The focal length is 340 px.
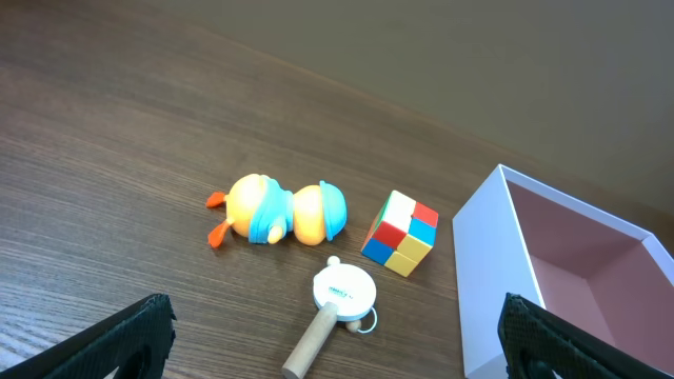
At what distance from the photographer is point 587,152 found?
25.16 inches

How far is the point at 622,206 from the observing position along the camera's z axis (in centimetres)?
64.3

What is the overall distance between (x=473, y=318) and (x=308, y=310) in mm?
140

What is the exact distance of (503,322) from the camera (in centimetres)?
9.3

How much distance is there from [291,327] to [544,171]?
0.587 m

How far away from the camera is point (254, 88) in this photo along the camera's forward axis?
48.3cm

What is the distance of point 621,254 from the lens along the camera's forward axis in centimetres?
38.5

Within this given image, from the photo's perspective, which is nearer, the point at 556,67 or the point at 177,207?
the point at 177,207

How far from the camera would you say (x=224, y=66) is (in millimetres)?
500

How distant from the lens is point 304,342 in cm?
23.1

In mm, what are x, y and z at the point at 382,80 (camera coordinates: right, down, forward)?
(80, -192, 599)

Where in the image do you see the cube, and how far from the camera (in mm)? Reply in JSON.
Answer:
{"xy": [400, 232], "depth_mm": 293}

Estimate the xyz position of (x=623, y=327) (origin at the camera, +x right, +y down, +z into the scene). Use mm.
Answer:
(296, 142, 349)

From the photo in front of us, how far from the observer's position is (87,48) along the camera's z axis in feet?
1.359

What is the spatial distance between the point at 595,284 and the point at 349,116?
38.6cm

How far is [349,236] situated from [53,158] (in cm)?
26.5

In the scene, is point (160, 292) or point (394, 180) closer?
point (160, 292)

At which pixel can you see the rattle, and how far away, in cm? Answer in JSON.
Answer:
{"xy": [337, 306], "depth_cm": 25.8}

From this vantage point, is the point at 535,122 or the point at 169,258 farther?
the point at 535,122
